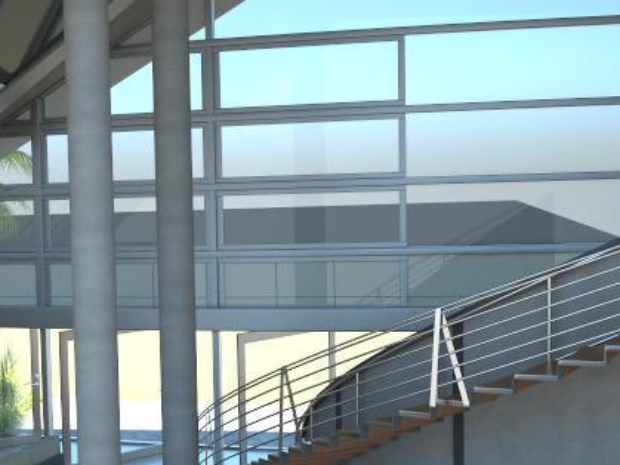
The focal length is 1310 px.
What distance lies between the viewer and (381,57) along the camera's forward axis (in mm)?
16899

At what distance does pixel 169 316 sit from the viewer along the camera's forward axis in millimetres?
13303

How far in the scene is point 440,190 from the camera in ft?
55.3

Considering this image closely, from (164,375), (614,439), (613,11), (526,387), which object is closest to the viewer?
(526,387)

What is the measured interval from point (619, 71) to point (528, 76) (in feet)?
3.46

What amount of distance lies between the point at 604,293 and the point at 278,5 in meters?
7.15

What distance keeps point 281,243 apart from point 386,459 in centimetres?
486

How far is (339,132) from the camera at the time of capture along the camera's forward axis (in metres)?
17.0

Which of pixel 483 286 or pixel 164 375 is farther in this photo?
pixel 483 286

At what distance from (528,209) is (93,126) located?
736 cm

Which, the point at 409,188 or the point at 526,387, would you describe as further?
the point at 409,188

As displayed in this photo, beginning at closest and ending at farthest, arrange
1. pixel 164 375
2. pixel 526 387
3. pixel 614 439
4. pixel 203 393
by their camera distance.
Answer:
pixel 526 387 → pixel 614 439 → pixel 164 375 → pixel 203 393

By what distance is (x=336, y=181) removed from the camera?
55.7 feet

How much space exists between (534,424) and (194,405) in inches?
139

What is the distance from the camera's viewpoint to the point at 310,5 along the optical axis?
1702cm

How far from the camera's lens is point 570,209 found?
660 inches

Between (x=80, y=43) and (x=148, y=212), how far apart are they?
674 cm

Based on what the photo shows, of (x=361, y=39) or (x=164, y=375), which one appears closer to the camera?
(x=164, y=375)

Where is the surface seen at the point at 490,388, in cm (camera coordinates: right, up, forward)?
(143, -126, 1074)

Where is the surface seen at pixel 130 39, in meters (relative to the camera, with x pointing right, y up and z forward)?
(-2.39, 2.58, 17.53)

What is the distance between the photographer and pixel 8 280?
716 inches

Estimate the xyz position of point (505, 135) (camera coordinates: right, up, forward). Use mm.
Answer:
(2376, 1180, 16776)

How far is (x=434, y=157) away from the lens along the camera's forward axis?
16.9 m
